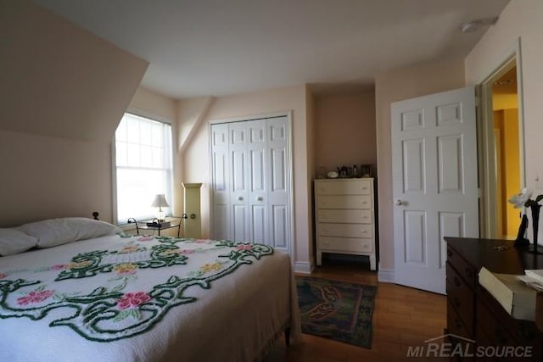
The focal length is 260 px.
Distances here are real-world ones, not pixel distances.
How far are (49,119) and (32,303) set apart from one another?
1974 millimetres

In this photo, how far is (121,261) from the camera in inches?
64.9

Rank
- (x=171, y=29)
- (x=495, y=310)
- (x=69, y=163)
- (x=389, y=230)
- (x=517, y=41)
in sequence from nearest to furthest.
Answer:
(x=495, y=310), (x=517, y=41), (x=171, y=29), (x=69, y=163), (x=389, y=230)

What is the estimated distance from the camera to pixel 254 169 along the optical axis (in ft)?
12.1

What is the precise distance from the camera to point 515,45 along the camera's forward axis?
1.76 metres

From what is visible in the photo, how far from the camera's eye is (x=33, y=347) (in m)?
0.82

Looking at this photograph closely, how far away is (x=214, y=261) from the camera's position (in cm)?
160

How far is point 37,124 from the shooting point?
2311mm

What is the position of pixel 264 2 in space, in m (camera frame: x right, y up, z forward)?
(-0.05, 1.25, 1.83)

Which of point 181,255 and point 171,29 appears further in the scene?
point 171,29

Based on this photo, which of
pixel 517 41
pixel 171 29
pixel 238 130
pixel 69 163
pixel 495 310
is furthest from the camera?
pixel 238 130

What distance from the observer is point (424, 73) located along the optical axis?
292cm

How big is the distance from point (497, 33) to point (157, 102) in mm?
3734

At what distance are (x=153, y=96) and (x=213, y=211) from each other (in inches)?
71.8

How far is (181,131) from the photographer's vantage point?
3988mm

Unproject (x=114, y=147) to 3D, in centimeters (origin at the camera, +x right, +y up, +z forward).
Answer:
(-183, 39, 306)

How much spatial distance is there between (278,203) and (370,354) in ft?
6.85

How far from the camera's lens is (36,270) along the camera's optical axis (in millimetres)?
1475

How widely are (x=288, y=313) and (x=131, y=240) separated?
145 centimetres

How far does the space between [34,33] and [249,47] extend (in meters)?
1.61

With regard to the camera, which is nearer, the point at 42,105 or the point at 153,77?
the point at 42,105

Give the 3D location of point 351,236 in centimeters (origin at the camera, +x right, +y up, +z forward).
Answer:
(105, -73, 342)

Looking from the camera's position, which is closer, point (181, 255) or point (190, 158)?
point (181, 255)
